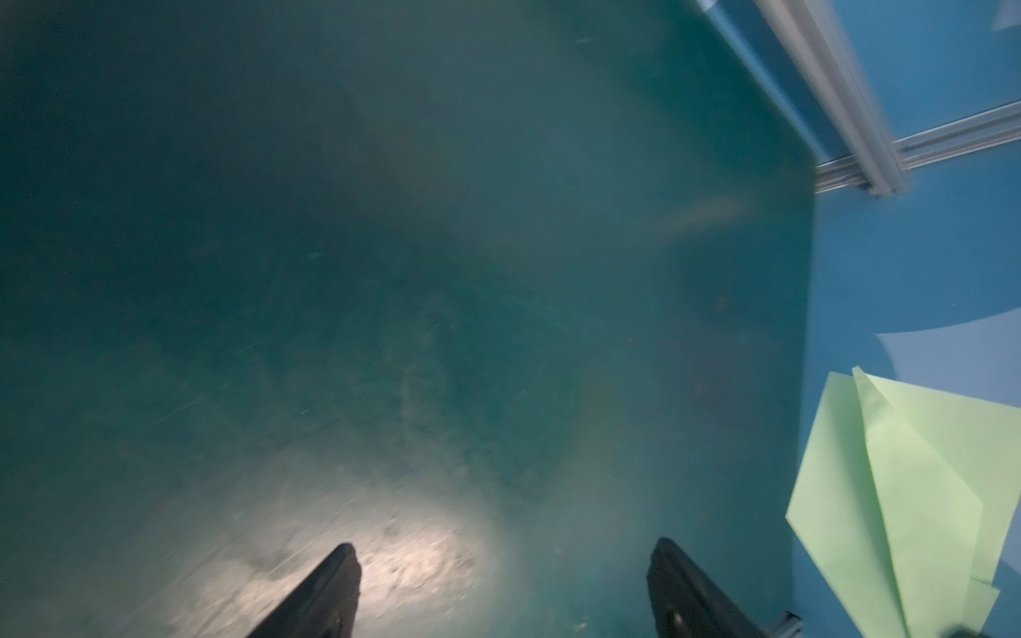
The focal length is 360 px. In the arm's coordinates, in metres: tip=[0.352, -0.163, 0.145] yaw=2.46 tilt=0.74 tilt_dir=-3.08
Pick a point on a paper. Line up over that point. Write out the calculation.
Paper: pixel (905, 495)
Going straight down, the gripper lands at: (368, 431)
Gap right in the picture ≈ 0.284 m
Gap up in the picture ≈ -0.042 m
Picture right, in the arm's axes = (cos(yaw), sin(yaw)) = (cos(2.46), sin(2.46)) = (-0.777, 0.630)
Picture up, in the arm's axes = (-sin(yaw), cos(yaw)) = (-0.630, -0.777)
Move = gap right × picture right + gap up × picture up = 0.284 × (-0.777, 0.630) + (-0.042) × (-0.630, -0.777) = (-0.194, 0.212) m
New position = tip + move = (0.352, -0.163) + (-0.194, 0.212) = (0.158, 0.049) m
Length of the move = √((-0.194)² + 0.212²) = 0.287 m
Already lined up (within 0.02 m)? 0.287 ≥ 0.02, so no
